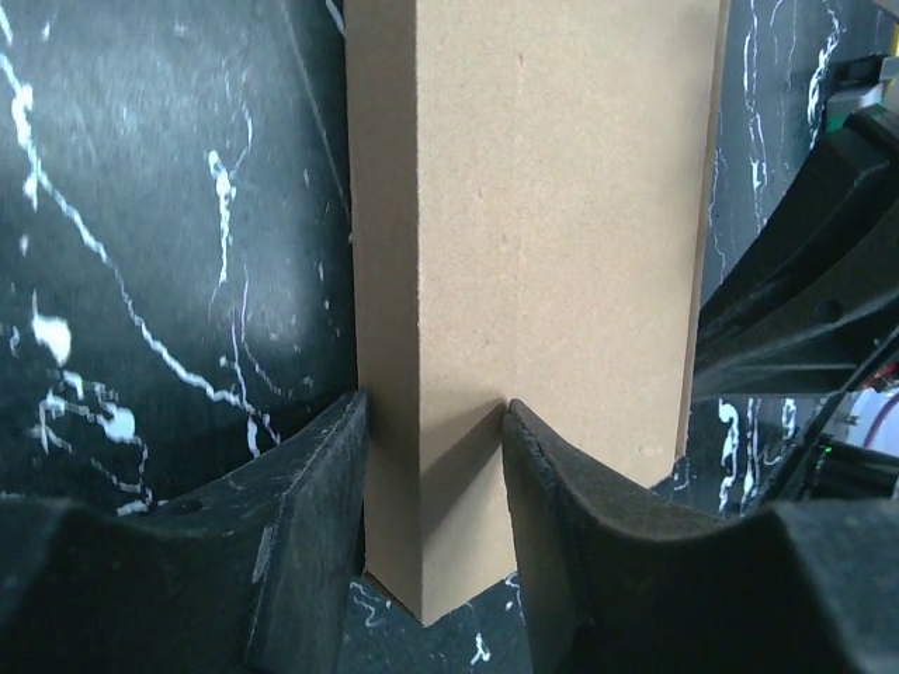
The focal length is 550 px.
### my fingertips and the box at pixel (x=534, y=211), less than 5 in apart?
yes

